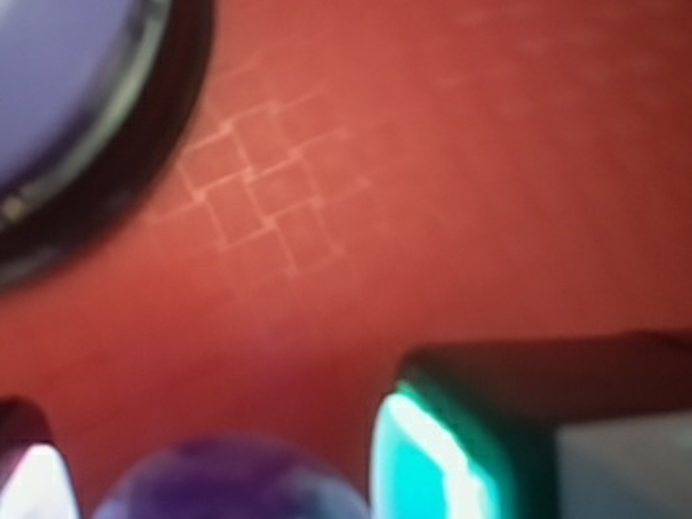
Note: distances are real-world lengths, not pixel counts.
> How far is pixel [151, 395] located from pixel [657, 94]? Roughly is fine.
About 0.10 m
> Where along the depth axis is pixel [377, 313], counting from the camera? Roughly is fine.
About 0.11 m
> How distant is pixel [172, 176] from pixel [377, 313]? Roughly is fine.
About 0.04 m
